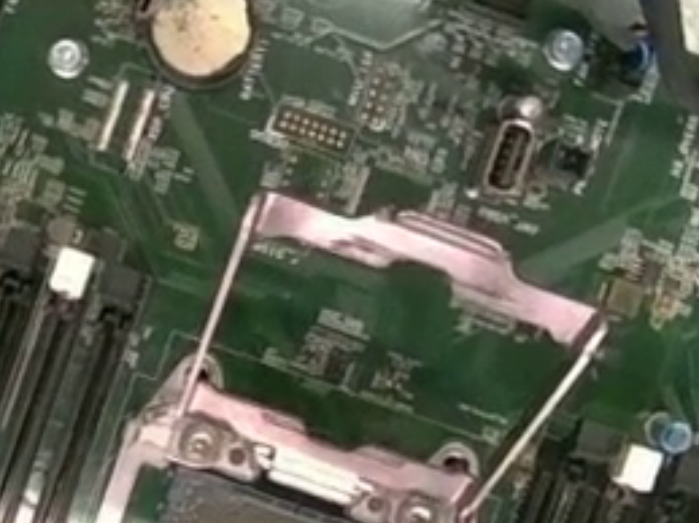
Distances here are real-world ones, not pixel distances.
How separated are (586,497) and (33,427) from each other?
114 millimetres

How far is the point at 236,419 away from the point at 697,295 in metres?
0.100

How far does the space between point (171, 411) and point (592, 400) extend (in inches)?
3.47

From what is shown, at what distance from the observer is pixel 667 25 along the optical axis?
19.2 cm

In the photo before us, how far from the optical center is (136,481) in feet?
0.710

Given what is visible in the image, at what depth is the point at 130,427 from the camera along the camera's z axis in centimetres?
21.3

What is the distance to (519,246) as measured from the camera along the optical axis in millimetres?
227

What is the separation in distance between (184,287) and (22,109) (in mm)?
50

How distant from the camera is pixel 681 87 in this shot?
0.687 feet

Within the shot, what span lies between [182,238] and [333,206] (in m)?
0.032

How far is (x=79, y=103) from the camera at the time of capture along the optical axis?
0.217 m

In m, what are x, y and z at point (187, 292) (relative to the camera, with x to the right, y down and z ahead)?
(-0.034, 0.006, 0.219)

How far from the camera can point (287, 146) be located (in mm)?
222

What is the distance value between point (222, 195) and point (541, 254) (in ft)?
0.221

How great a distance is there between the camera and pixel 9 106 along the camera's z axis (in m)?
0.216

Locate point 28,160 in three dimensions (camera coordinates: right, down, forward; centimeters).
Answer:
(-6.6, -2.1, 21.6)

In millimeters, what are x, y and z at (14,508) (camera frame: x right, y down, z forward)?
(-69, 51, 213)

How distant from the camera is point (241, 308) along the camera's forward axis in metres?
0.220
